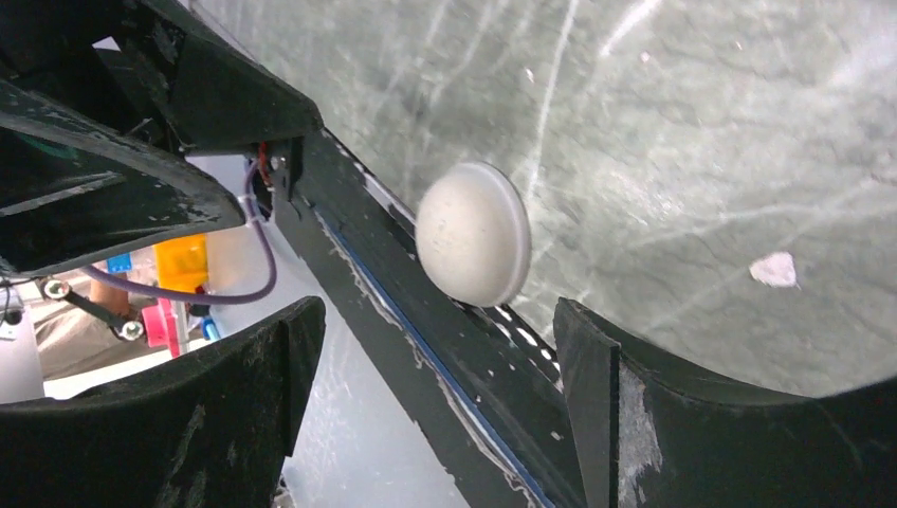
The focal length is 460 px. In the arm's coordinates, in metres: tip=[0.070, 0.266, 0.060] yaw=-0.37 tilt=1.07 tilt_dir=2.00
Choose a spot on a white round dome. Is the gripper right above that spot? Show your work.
White round dome: at (472, 227)
Spot straight below the gripper: (546, 283)
Gap right in the image ≈ -0.028 m
Gap up in the image ≈ 0.020 m
Image right, in the arm's axes = (cos(yaw), sin(yaw)) = (cos(-0.37), sin(-0.37)) = (0.932, -0.362)
Image up, in the arm's axes = (-sin(yaw), cos(yaw)) = (0.362, 0.932)
Move = gap right × image right + gap up × image up = -0.028 × (0.932, -0.362) + 0.020 × (0.362, 0.932) = (-0.019, 0.029) m
Target = tip + move = (0.070, 0.266) + (-0.019, 0.029) = (0.051, 0.295) m
Distance to move = √((-0.019)² + 0.029²) = 0.035 m
Lined up (within 0.02 m)? 0.035 ≥ 0.02, so no
